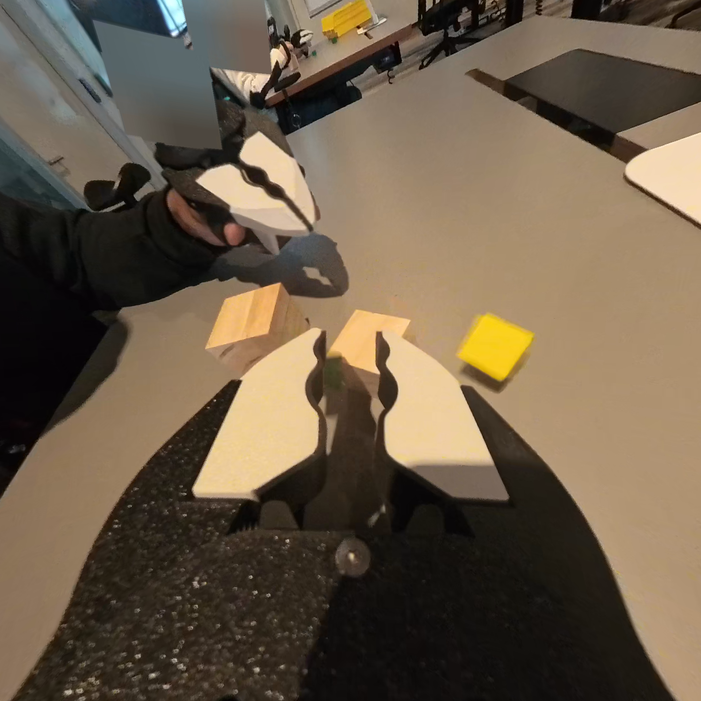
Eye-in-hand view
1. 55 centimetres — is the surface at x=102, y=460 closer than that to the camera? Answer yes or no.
yes
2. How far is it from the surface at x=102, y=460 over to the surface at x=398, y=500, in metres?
Roughly 0.285 metres in a straight line.
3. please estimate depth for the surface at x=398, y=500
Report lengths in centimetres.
Somewhere near 7.3 centimetres.
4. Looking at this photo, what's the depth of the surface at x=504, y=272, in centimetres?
21.7 centimetres from the camera.
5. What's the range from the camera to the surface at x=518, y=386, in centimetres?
The surface at x=518, y=386 sits about 16.4 centimetres away.
